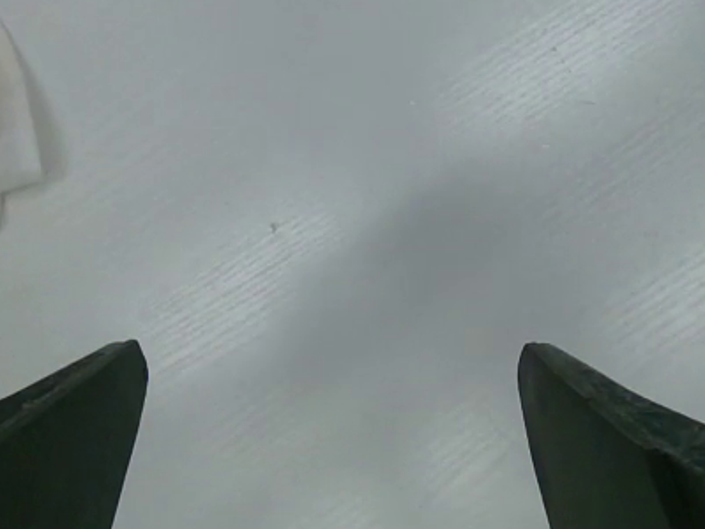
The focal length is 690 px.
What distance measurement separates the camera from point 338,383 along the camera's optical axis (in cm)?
30.3

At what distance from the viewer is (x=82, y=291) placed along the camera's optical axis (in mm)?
305

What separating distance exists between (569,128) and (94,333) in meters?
0.225

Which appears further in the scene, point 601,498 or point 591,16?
point 591,16

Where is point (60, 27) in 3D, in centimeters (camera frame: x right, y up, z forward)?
(-12.6, 10.2, 30.1)

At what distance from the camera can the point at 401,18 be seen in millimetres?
296

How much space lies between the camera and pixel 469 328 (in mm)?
300

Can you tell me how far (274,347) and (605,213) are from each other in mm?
153

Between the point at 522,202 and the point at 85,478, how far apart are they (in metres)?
0.223

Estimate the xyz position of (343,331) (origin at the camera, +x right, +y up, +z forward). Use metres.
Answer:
(-0.004, -0.029, 0.302)

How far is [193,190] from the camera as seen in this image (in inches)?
11.87

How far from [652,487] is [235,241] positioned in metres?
0.237

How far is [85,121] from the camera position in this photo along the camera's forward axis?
11.88 inches

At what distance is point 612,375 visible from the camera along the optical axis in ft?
0.971

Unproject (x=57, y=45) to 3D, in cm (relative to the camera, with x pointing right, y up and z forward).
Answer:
(-12.8, 9.5, 30.1)

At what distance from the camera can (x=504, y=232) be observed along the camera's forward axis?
0.297m

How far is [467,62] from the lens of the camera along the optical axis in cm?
29.6

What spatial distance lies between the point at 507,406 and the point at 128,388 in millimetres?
200

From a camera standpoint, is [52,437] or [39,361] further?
[39,361]

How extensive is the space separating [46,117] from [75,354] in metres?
0.104

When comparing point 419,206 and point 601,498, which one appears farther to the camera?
point 419,206
